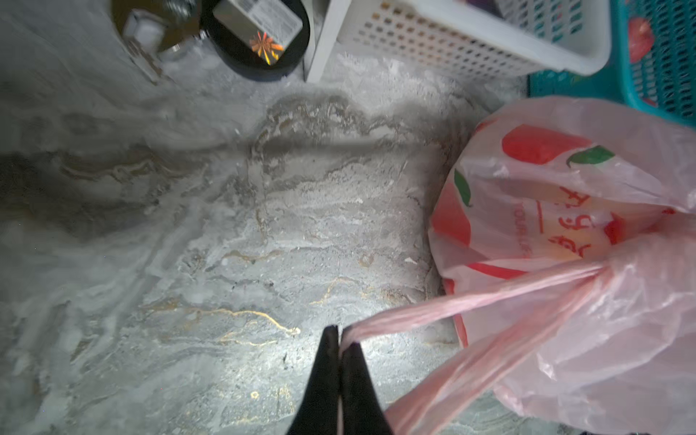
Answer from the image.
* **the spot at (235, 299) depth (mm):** 194
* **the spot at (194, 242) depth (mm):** 187
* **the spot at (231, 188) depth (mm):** 199
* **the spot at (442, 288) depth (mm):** 264
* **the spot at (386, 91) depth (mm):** 257
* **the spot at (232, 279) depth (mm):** 195
